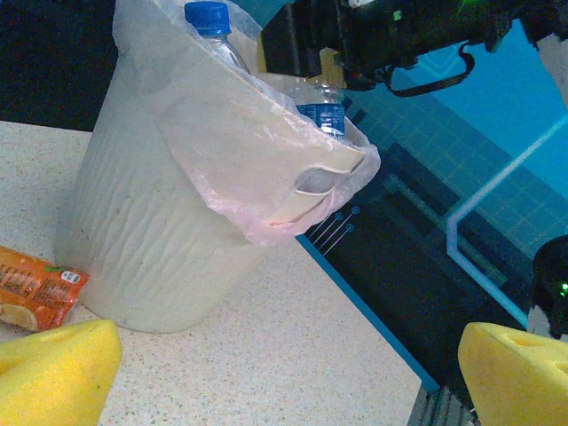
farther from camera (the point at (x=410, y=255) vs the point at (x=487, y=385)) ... point at (x=410, y=255)
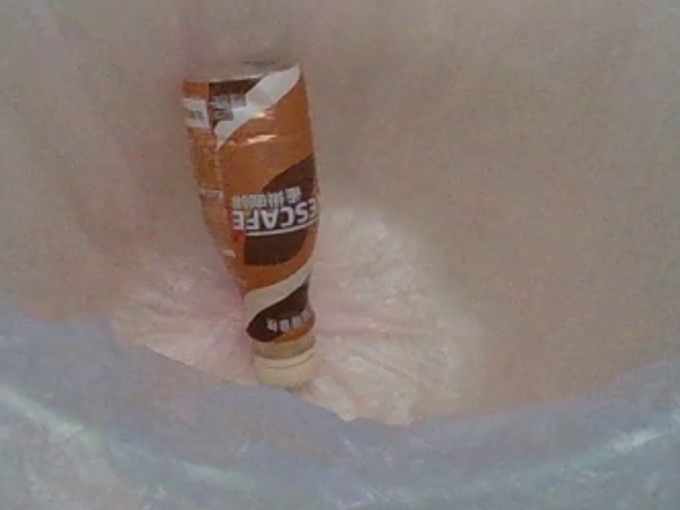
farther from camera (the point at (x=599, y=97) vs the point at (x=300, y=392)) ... point at (x=300, y=392)
